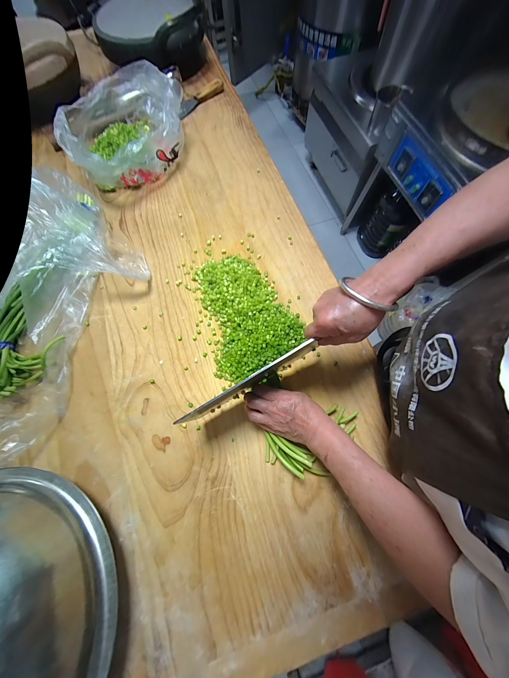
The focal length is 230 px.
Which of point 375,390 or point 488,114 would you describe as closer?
point 375,390

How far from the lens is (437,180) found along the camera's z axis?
818 millimetres

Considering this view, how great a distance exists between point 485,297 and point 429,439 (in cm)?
14.1

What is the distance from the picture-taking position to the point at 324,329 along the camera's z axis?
0.853 feet

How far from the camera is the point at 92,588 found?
27.3cm

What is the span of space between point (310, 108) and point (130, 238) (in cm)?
169.3

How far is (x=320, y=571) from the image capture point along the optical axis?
0.319 m

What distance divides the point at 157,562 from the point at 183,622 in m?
0.077

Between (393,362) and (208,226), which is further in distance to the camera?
(208,226)

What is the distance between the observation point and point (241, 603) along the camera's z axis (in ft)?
1.020

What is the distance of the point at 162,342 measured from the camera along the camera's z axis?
1.437ft

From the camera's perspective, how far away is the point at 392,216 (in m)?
1.188

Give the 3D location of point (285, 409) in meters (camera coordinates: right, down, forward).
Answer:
(0.045, 0.103, 0.329)

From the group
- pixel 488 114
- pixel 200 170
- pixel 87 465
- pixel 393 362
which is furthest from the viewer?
pixel 488 114

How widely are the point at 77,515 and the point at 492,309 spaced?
1.725 ft

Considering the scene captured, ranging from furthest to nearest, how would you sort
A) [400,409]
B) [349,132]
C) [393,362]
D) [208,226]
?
[349,132], [208,226], [393,362], [400,409]

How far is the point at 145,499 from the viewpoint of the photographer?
355mm

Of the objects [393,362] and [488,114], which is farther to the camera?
[488,114]

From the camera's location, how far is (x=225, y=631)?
301 millimetres

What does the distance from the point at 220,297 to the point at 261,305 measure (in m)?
0.082

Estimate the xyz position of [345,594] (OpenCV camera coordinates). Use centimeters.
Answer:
(12.4, 34.9, 30.9)

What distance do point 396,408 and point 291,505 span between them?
216 mm

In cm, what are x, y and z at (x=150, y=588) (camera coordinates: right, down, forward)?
(-14.6, 35.2, 31.9)
